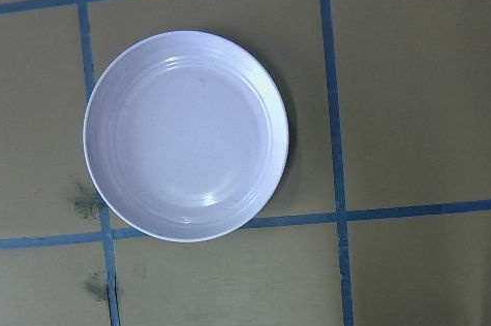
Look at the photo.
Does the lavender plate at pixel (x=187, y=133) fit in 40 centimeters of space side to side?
yes

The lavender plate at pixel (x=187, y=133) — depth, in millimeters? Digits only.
475

